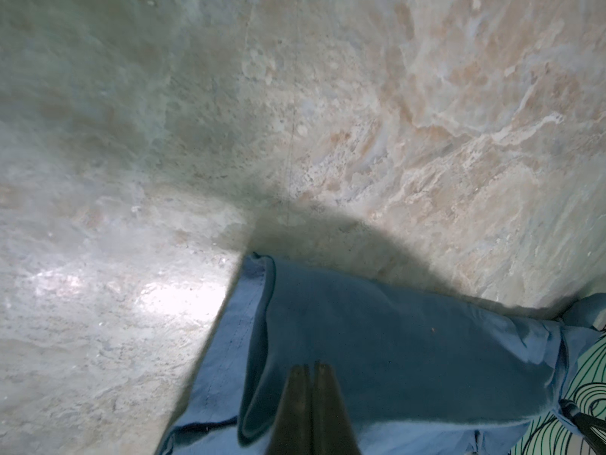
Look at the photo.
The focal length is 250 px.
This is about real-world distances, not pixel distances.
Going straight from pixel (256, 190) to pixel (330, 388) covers 0.09 m.
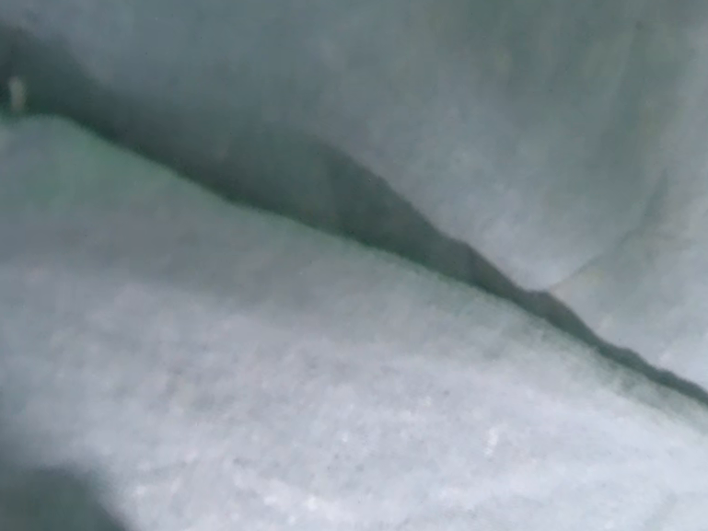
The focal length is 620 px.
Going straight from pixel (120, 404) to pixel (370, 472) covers 0.04 m.
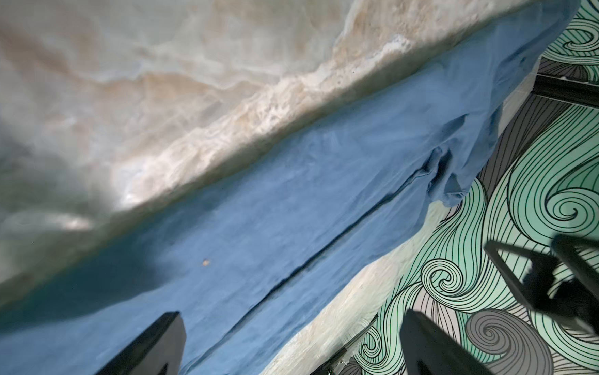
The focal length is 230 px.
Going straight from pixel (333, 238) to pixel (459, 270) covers 0.67 m.
